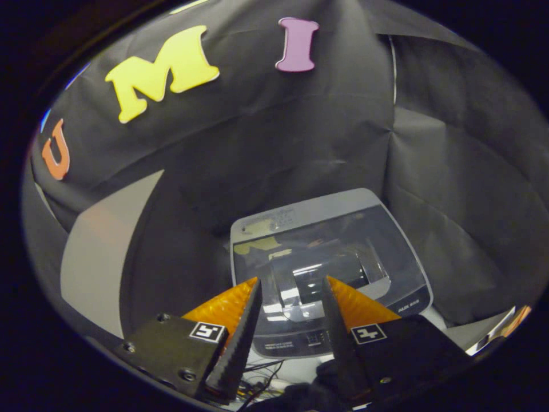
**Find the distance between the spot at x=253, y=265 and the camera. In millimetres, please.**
355 millimetres

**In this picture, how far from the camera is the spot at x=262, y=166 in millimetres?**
655 millimetres

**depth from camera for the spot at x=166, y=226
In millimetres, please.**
258 millimetres

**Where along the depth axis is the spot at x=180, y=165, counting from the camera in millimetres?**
563 millimetres

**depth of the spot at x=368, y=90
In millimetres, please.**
427 millimetres

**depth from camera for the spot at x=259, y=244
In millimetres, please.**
376 millimetres

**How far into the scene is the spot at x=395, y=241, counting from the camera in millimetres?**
318 millimetres

